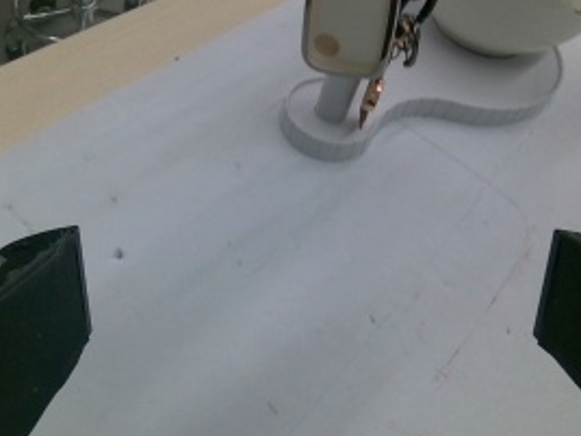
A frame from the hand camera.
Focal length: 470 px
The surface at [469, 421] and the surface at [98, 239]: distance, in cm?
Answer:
19.2 centimetres
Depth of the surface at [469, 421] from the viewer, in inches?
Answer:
8.4 inches
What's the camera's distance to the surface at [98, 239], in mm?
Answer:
228 millimetres
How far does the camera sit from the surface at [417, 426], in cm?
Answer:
20.7 centimetres
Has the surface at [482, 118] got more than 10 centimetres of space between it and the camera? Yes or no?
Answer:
yes
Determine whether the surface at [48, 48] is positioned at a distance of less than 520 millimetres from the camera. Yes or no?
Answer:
yes
